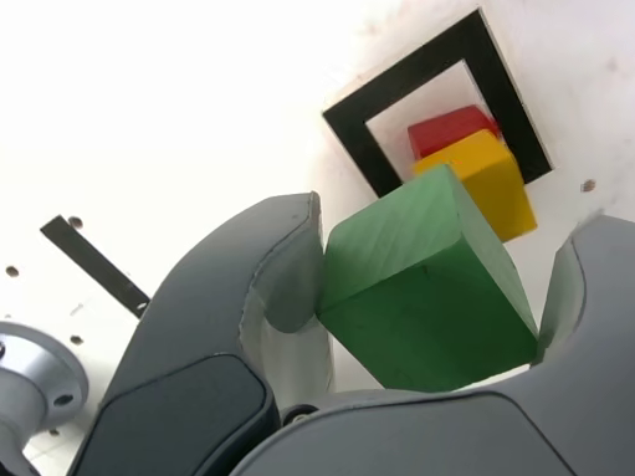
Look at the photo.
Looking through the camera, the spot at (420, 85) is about 26.6 centimetres away.
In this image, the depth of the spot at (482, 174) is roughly 20.7 centimetres.
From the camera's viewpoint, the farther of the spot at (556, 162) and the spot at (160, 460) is the spot at (556, 162).
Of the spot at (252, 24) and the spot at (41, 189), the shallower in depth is the spot at (252, 24).
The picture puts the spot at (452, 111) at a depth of 27.3 centimetres.
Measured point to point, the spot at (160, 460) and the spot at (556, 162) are 28.8 centimetres apart.
